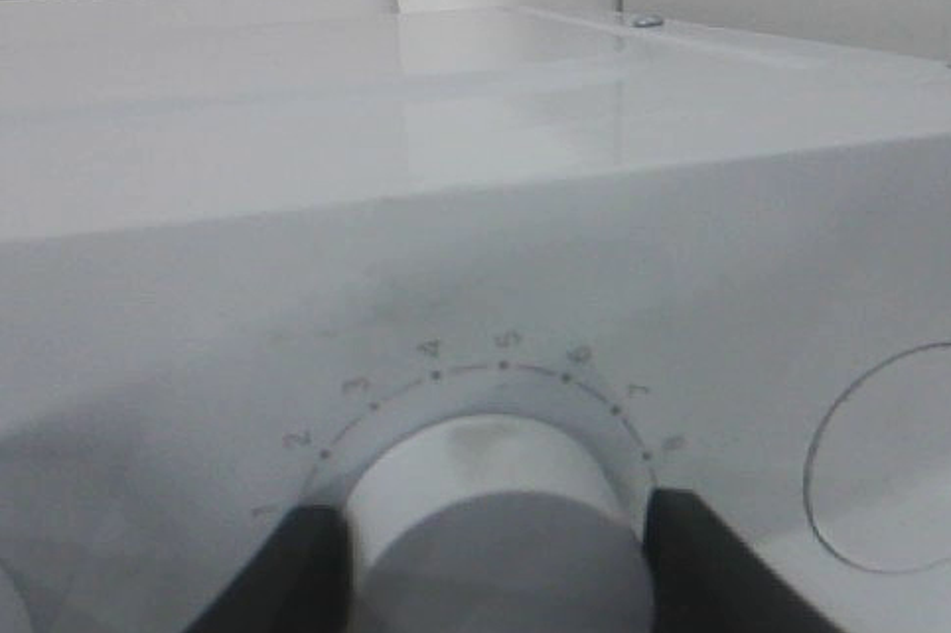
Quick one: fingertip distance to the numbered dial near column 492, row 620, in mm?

It measures 12 millimeters.

